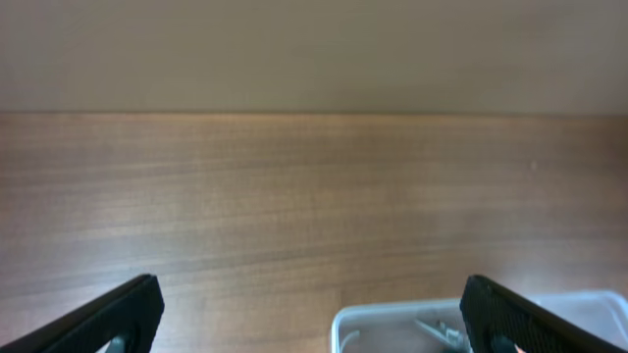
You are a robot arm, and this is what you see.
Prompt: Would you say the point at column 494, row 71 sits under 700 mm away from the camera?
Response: yes

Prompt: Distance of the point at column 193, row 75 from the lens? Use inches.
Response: Estimated at 17.4 in.

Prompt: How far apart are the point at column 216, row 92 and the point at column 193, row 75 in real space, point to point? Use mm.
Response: That's roughly 42 mm.

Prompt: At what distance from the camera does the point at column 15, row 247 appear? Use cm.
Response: It's roughly 39.0 cm from the lens.

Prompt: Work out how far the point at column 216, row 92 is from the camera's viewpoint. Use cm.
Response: It's about 47.3 cm away.

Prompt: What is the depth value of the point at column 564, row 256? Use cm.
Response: Somewhere near 45.7 cm.

